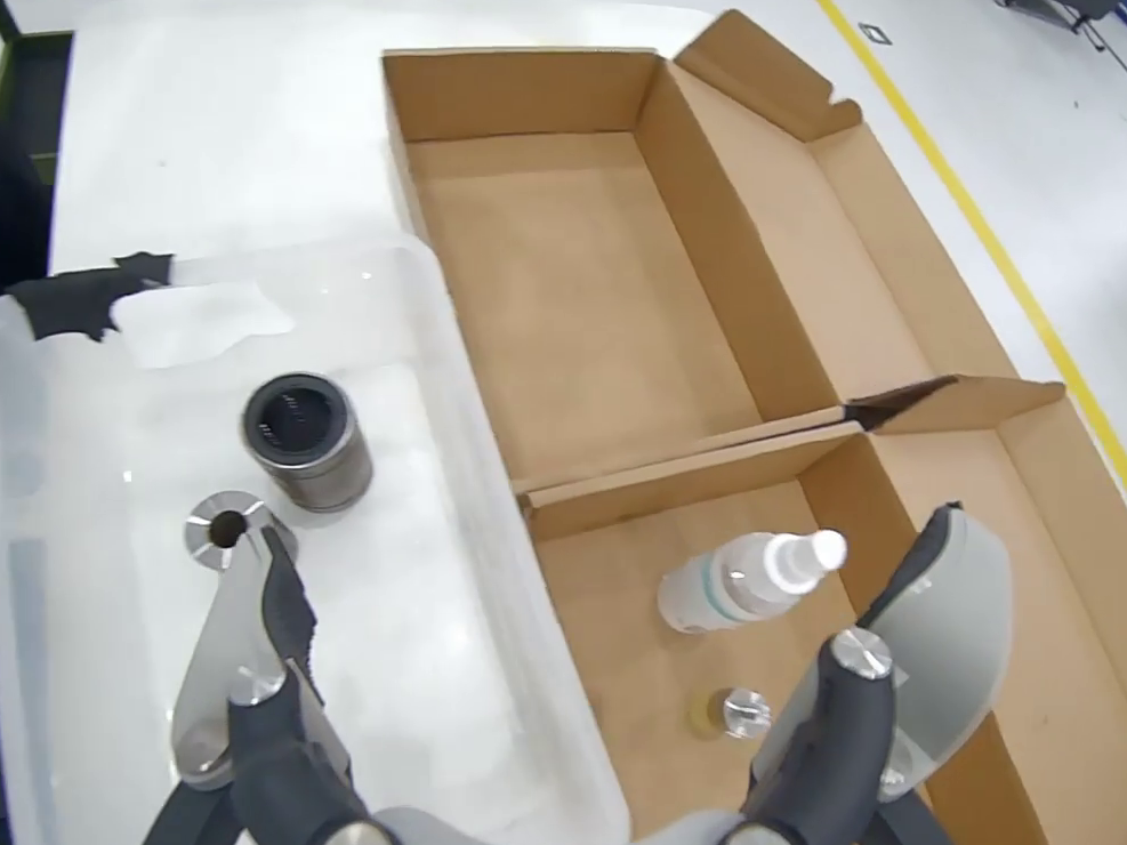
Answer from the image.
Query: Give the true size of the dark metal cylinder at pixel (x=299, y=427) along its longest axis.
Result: 74 mm
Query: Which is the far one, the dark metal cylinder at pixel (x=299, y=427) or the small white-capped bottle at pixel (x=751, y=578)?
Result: the dark metal cylinder
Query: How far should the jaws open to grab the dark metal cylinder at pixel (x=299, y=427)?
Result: 48 mm
